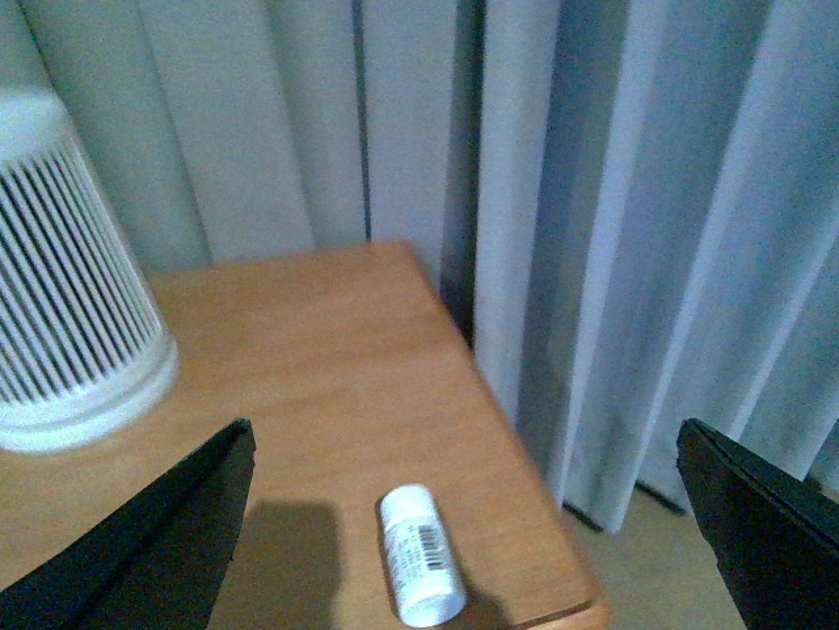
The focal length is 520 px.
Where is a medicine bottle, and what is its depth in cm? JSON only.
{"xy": [422, 554], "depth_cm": 23.5}
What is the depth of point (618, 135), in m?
0.424
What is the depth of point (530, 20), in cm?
37.6
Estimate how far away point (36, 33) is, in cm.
38.5
